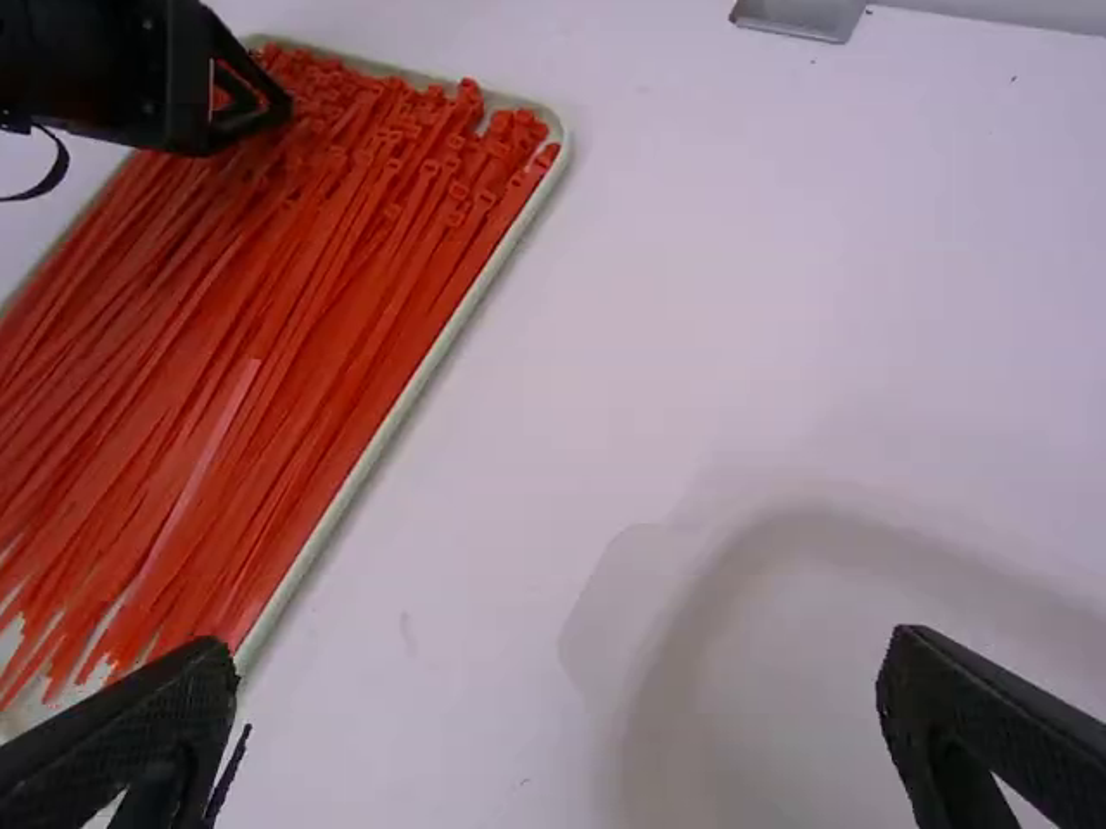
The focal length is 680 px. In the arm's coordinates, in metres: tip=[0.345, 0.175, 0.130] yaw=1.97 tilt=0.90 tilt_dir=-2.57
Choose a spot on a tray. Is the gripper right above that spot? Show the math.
Tray: pixel (28, 712)
Going straight down, the gripper lands at: (658, 707)
Offset right in the image ≈ -0.270 m
Offset up in the image ≈ 0.001 m
Image right, in the arm's axes = (cos(yaw), sin(yaw)) = (cos(1.97), sin(1.97)) = (-0.389, 0.921)
Image up, in the arm's axes = (-sin(yaw), cos(yaw)) = (-0.921, -0.389)
Move = offset right × image right + offset up × image up = -0.270 × (-0.389, 0.921) + 0.001 × (-0.921, -0.389) = (0.104, -0.249) m
Target = tip + move = (0.345, 0.175) + (0.104, -0.249) = (0.449, -0.074) m
Length of the move = √(0.104² + (-0.249)²) = 0.270 m
Lined up (within 0.02 m)? 0.270 ≥ 0.02, so no
